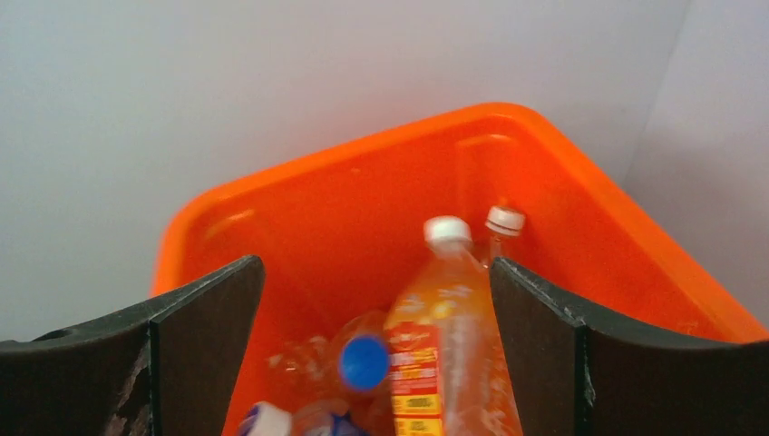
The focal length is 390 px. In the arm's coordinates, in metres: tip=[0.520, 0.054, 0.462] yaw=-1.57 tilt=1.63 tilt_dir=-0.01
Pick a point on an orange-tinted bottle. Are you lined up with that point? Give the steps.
Orange-tinted bottle: at (444, 336)
Where the gripper would land if lowered straight down: (423, 389)
Error right in the picture: about 0.016 m
Error up in the picture: about 0.030 m
Picture right, in the arm's axes = (cos(yaw), sin(yaw)) = (cos(-1.57), sin(-1.57)) = (0.001, -1.000)
Picture up, in the arm's axes = (-sin(yaw), cos(yaw)) = (1.000, 0.001)
Move = error right * picture right + error up * picture up = 0.016 * (0.001, -1.000) + 0.030 * (1.000, 0.001) = (0.030, -0.016) m
Goal = tip + move = (0.520, 0.054) + (0.030, -0.016) = (0.550, 0.038) m
Distance to move = sqrt(0.030^2 + (-0.016)^2) = 0.034 m
Lined up (within 0.02 m)? 0.034 >= 0.02, so no
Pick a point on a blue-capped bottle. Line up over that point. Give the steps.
Blue-capped bottle: at (363, 361)
Where the gripper would land if lowered straight down: (423, 389)
Error right in the picture: about -0.036 m
Error up in the picture: about 0.015 m
Picture right, in the arm's axes = (cos(yaw), sin(yaw)) = (cos(-1.57), sin(-1.57)) = (0.001, -1.000)
Picture up, in the arm's axes = (-sin(yaw), cos(yaw)) = (1.000, 0.001)
Move = error right * picture right + error up * picture up = -0.036 * (0.001, -1.000) + 0.015 * (1.000, 0.001) = (0.015, 0.036) m
Goal = tip + move = (0.520, 0.054) + (0.015, 0.036) = (0.535, 0.090) m
Distance to move = sqrt(0.015^2 + 0.036^2) = 0.039 m
Lined up before the move (within 0.02 m)? 0.039 >= 0.02, so no
